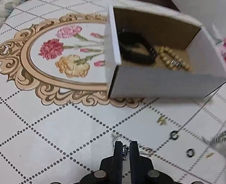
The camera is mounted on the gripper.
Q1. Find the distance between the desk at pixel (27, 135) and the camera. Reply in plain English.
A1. 156 mm, roughly.

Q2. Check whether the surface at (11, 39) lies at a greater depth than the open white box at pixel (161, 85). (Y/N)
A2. Y

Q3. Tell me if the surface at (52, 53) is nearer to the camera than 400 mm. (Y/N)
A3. Y

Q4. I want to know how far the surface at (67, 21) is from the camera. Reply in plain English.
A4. Its depth is about 265 mm.

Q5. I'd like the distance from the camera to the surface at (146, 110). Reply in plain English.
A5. It's about 197 mm away.

